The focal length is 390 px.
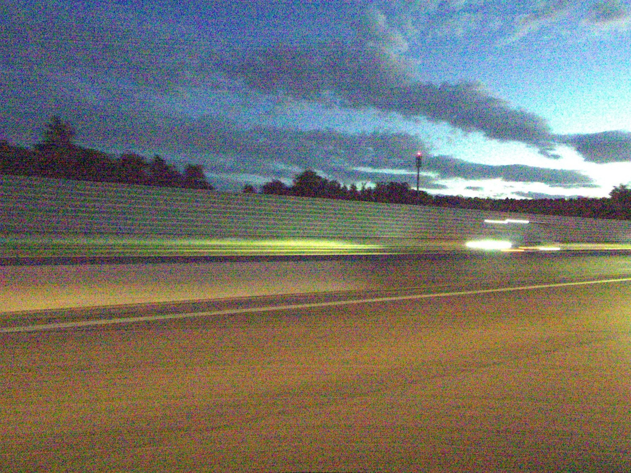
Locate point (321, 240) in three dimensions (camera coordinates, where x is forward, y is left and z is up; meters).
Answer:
(31.99, -0.52, -0.33)

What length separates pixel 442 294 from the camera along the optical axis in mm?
10544

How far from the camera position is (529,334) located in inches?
243

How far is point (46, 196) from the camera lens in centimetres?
2325

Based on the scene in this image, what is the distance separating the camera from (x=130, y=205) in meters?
25.3

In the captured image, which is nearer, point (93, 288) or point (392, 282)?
point (93, 288)

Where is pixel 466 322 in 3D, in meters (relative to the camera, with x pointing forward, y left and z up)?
(7.04, -2.77, -1.51)

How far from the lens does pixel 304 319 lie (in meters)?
7.08

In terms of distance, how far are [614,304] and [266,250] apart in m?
23.3

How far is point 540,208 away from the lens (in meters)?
72.1

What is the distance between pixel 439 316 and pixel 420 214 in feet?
102

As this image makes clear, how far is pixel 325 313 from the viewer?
7.68m

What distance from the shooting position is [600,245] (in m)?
54.3

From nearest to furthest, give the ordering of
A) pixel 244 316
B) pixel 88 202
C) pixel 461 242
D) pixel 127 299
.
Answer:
pixel 244 316, pixel 127 299, pixel 88 202, pixel 461 242

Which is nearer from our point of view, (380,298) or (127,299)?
(127,299)

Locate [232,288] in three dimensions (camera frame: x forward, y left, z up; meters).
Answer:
(8.83, 1.89, -1.13)

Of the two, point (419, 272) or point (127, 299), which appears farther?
point (419, 272)

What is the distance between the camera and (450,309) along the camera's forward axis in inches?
325

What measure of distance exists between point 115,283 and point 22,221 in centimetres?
1983

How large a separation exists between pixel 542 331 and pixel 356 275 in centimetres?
499

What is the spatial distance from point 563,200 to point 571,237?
25.6m

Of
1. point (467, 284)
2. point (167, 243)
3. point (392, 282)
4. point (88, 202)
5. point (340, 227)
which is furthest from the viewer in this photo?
point (340, 227)

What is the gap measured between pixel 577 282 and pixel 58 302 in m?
15.9
